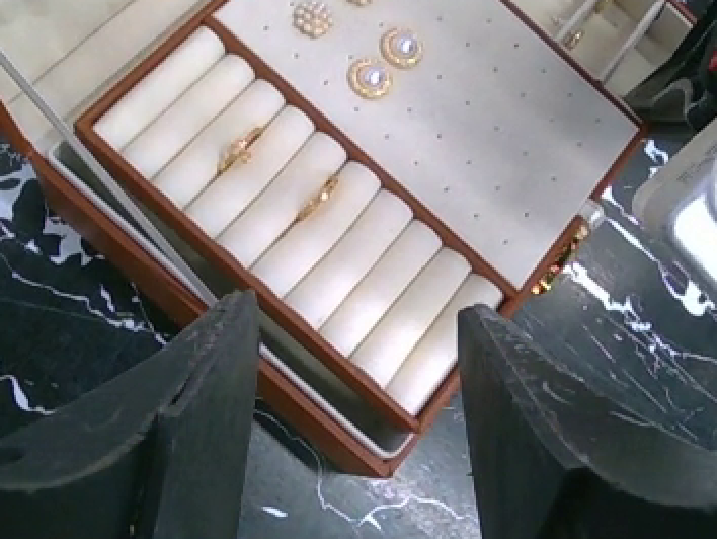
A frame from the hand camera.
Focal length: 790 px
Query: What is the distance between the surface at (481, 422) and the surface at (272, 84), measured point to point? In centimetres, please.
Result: About 18.5cm, straight-line.
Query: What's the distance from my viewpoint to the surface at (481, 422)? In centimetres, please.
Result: It's about 12.4cm away.
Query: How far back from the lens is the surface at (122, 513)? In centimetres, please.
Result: Its depth is about 7.1cm.
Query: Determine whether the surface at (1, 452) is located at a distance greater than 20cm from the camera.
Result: Nope
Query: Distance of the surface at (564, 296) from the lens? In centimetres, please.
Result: It's about 38.3cm away.
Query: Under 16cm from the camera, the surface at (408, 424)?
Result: Nope
